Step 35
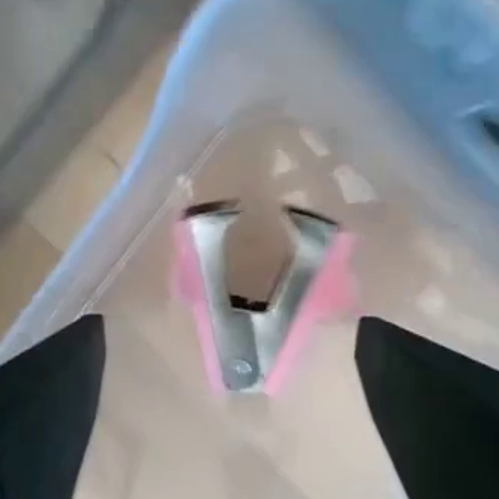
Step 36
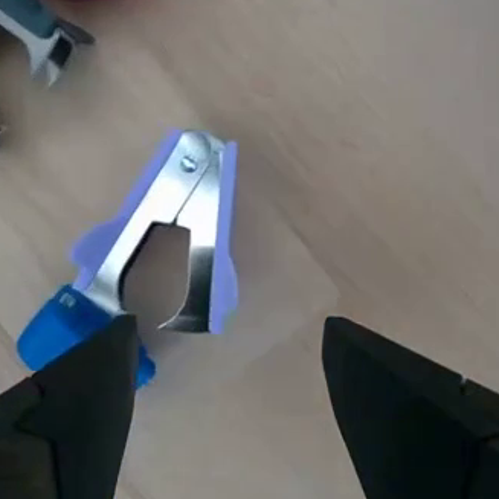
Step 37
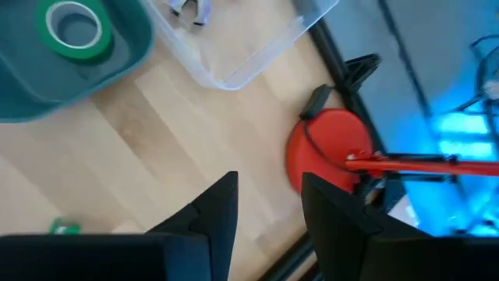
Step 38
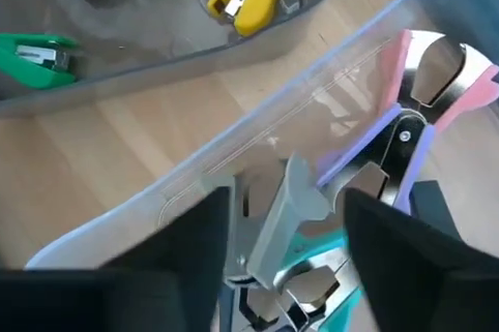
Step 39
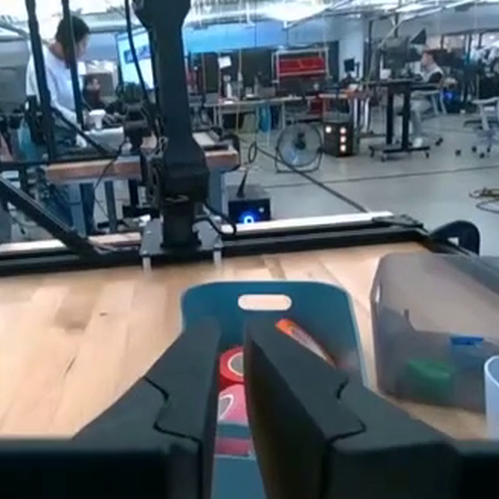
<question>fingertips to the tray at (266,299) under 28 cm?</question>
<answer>no</answer>
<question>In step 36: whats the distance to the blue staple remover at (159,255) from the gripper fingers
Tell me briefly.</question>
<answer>It's 5.1 cm.</answer>
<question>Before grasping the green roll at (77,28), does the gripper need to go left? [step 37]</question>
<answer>yes</answer>
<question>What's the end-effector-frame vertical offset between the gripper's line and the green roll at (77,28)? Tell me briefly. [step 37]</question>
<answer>Roughly 7.2 cm up.</answer>
